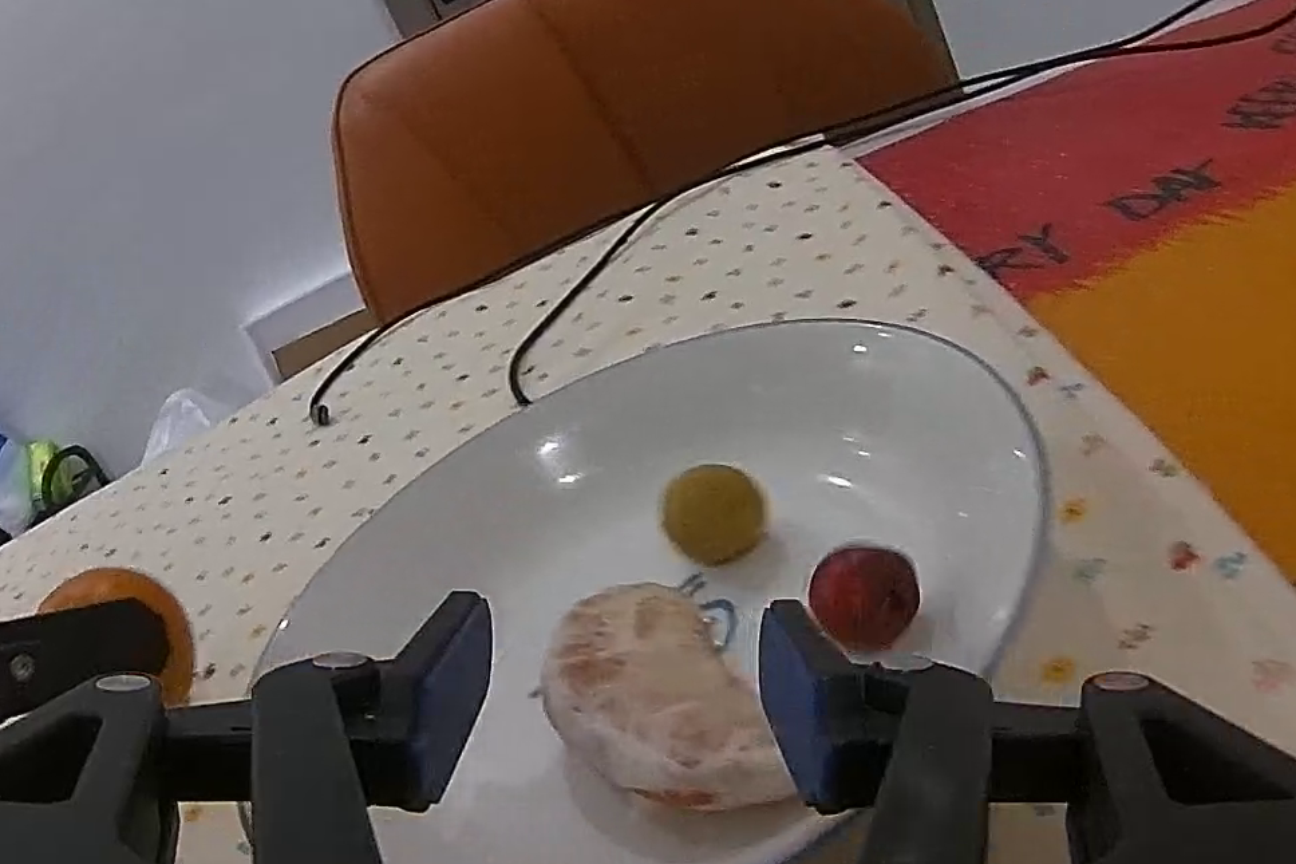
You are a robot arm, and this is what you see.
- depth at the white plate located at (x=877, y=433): 259 mm.
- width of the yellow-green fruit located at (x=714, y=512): 27 mm.
